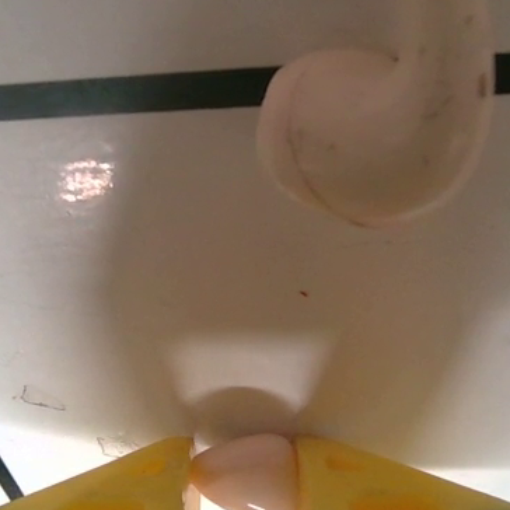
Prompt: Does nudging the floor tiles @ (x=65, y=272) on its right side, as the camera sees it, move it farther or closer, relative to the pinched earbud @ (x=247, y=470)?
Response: farther

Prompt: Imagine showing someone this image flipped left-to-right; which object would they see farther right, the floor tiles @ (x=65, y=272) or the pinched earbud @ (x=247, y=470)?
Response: the floor tiles

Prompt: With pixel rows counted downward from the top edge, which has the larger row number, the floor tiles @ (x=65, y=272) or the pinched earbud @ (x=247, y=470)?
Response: the pinched earbud

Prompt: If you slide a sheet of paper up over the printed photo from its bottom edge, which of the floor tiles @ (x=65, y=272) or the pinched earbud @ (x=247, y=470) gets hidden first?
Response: the pinched earbud

